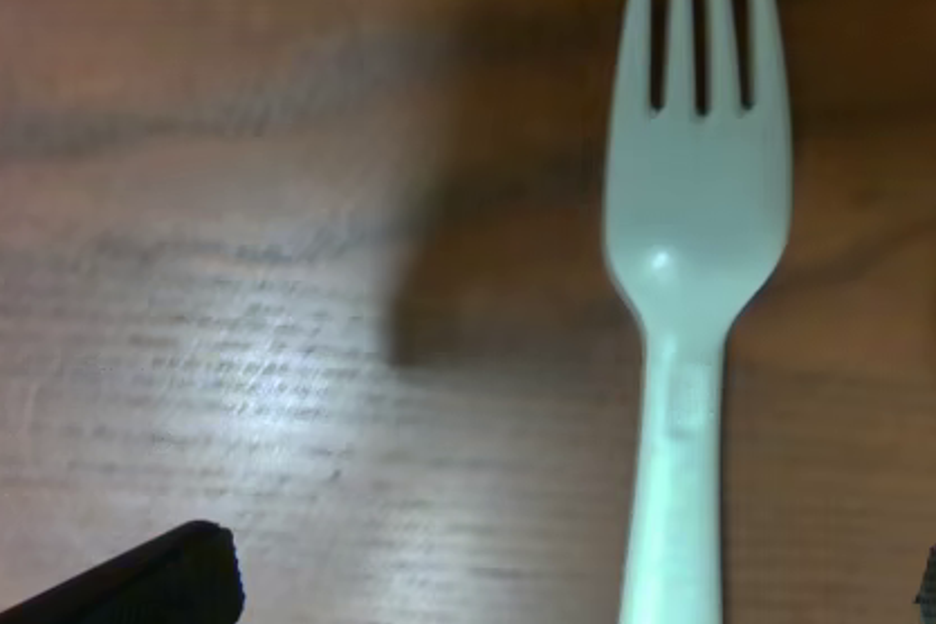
**Question:** Does the extended centerline of the gripper come within 1 inch of the fork?
Options: Yes | No
**Answer:** No

**Question:** How far is it, along the gripper's heading, from the fingertips to the fork? No need to be exact.
**Answer:** 1 inch

